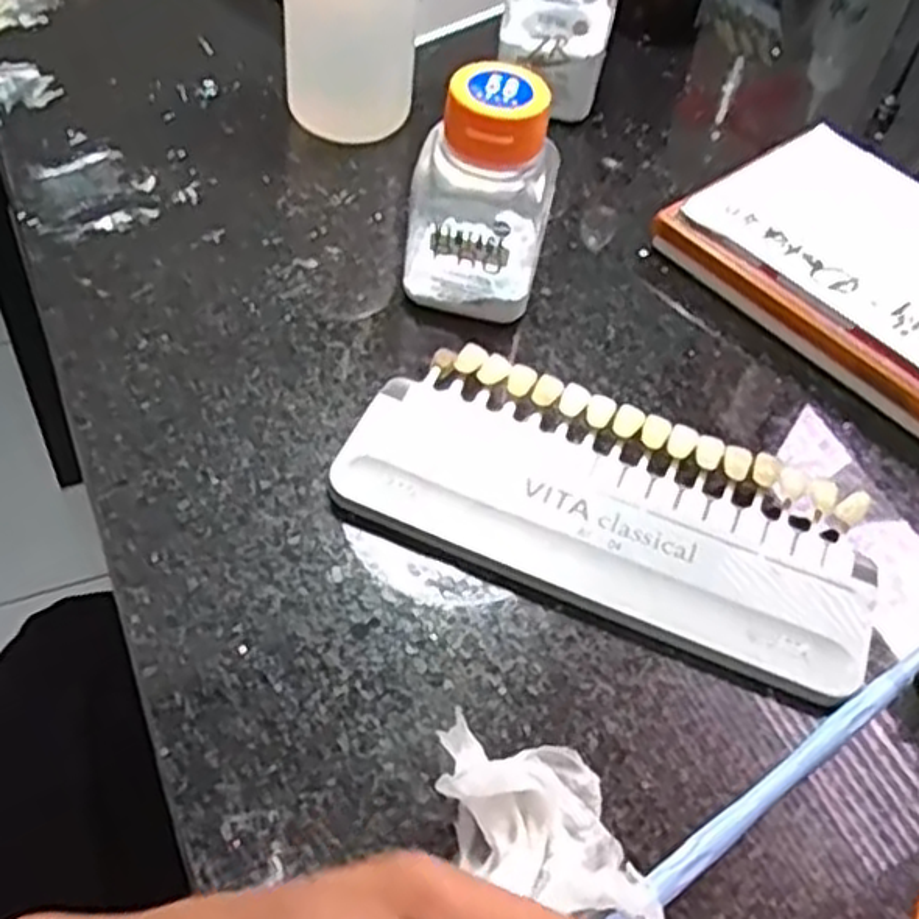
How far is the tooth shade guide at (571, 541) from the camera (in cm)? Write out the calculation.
Opposite edges: (354, 426), (873, 622)
Physical size: about 15.5 cm
Size in the image = sqrt((873 - 354)^2 + (622 - 426)^2) = 555 px
Focal length: about 980 px
Depth = focal length * physical size / size in the image = 980 * 15.5 / 555 = 27.4 cm
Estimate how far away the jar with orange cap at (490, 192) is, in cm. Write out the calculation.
Opposite edges: (511, 63), (454, 313)
Physical size: about 7.9 cm
Size in the image = sqrt((511 - 454)^2 + (313 - 63)^2) = 256 px
Depth = focal length * physical size / size in the image = 980 * 7.9 / 256 = 30.2 cm
